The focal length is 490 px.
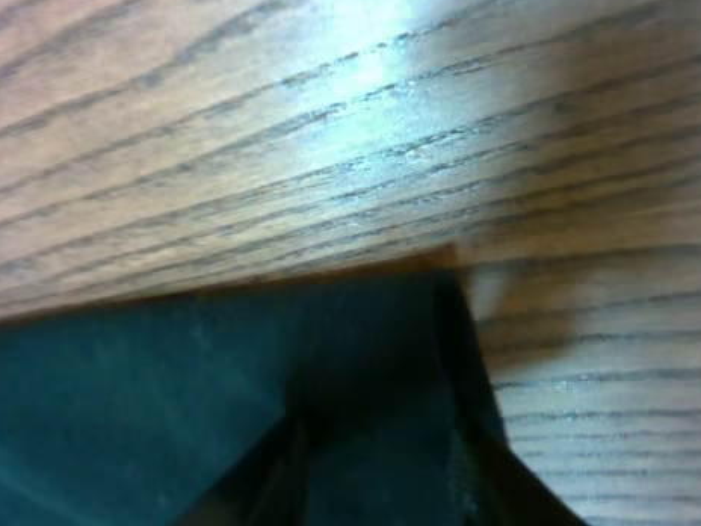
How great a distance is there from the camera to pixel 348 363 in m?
0.10

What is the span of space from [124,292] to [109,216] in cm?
1.9

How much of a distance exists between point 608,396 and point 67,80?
0.422 feet

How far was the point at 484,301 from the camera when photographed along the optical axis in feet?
0.32

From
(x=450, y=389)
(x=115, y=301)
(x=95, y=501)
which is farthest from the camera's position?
(x=95, y=501)

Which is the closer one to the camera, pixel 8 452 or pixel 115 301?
pixel 115 301

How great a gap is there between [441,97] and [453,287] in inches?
1.40

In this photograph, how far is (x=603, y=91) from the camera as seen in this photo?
0.253 feet

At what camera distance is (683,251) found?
8.3cm

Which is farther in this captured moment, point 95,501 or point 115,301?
point 95,501

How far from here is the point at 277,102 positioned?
0.09 meters

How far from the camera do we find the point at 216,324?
0.368 ft

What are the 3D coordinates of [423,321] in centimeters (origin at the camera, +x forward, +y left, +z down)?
(9.8, -1.5, 1.2)

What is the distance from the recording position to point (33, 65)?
0.341ft

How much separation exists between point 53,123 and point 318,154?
59 mm

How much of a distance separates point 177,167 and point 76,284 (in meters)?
0.04

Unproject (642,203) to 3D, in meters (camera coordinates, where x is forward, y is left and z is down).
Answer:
(0.082, -0.051, -0.010)

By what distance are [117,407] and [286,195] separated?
0.07 meters

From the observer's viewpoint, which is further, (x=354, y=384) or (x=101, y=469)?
(x=101, y=469)

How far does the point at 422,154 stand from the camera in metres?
0.09

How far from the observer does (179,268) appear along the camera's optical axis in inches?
4.47

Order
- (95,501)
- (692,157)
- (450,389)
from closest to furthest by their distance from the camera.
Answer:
(692,157) → (450,389) → (95,501)

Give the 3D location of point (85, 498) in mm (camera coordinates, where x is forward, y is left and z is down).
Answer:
(146, 77, 69)
